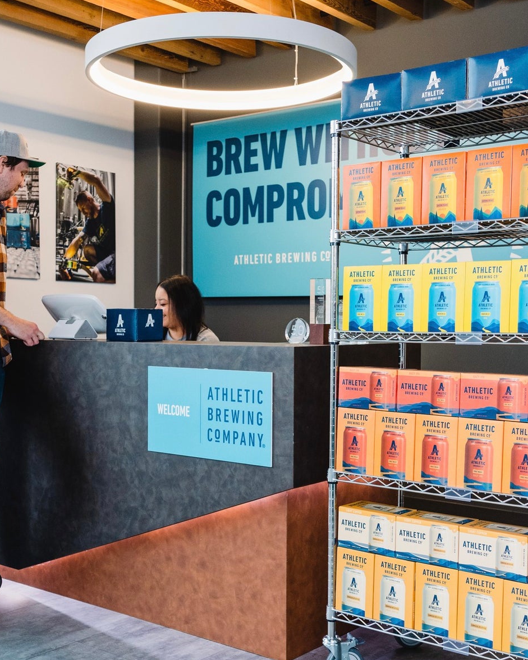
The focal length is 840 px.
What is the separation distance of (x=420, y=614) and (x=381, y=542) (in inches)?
9.4

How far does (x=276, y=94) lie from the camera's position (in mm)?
4626

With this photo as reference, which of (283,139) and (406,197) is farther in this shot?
(283,139)

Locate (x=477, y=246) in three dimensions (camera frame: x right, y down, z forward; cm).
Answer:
(74, -29, 293)

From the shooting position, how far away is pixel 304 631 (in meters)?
2.86

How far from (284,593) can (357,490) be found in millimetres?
578

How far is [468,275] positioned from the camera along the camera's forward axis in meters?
2.50

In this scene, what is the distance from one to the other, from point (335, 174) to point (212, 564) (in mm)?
1414

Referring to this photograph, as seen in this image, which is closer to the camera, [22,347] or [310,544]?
[310,544]

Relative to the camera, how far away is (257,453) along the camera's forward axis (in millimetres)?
2816

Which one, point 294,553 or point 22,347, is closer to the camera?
point 294,553

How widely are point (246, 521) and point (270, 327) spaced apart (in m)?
3.34

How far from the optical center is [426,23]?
5.29m

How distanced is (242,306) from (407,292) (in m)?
3.75

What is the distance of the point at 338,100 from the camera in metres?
5.61

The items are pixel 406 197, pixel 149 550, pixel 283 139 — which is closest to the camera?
pixel 406 197

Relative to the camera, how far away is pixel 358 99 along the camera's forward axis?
2770 mm

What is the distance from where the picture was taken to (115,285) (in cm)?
651

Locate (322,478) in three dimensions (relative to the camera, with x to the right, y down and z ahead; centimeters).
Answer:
(20, 51, 291)

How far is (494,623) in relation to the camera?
2.40 m

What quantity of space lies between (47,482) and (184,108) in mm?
3212

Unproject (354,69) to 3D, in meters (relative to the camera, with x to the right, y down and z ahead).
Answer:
(0.44, -1.25, 4.02)

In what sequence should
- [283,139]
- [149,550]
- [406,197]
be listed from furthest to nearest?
[283,139] > [149,550] > [406,197]
